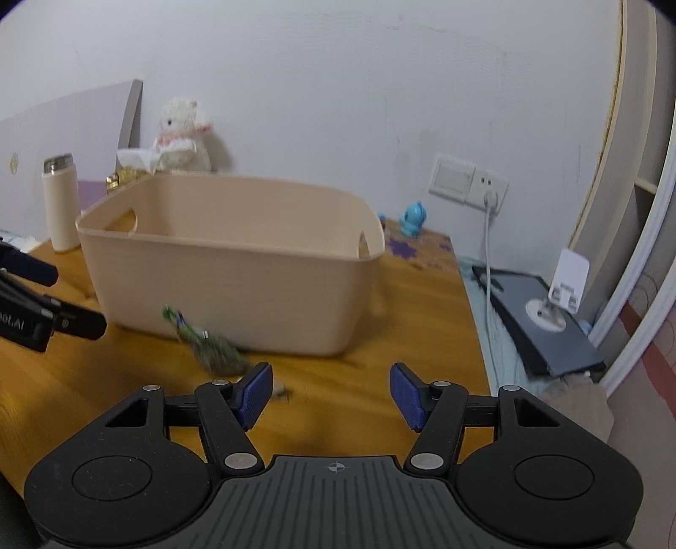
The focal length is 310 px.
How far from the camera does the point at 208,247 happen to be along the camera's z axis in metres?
0.21

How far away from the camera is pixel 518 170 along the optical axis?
574mm

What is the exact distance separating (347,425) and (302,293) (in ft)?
0.38

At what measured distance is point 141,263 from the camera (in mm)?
222

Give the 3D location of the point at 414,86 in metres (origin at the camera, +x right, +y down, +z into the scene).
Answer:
(0.163, -0.431, 0.531)

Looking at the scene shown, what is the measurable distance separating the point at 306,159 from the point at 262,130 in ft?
0.42

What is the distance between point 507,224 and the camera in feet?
2.11

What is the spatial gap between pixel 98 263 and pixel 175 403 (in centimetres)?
22.3

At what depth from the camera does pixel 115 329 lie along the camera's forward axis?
0.28 meters

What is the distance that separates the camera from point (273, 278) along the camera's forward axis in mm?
236

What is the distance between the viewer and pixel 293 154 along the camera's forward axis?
2.160ft

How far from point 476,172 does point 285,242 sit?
1.486 ft

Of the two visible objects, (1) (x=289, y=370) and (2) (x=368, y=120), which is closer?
(1) (x=289, y=370)

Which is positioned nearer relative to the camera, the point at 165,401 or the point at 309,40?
the point at 165,401

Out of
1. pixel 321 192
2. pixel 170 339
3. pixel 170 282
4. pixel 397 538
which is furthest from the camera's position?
pixel 321 192

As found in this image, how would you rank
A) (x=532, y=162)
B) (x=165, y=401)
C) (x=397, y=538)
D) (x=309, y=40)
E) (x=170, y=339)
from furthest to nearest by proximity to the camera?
(x=532, y=162) > (x=309, y=40) > (x=170, y=339) > (x=165, y=401) > (x=397, y=538)

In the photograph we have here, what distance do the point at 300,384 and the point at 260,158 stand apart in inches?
22.96

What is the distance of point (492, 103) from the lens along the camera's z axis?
510 mm

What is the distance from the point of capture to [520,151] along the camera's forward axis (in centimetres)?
54.9

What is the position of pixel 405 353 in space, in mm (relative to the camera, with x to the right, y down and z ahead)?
(76, 62, 333)

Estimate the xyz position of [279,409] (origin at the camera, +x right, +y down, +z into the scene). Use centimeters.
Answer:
(-4.6, 9.3, 24.9)

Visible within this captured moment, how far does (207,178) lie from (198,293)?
212mm

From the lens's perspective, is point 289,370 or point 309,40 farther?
point 309,40
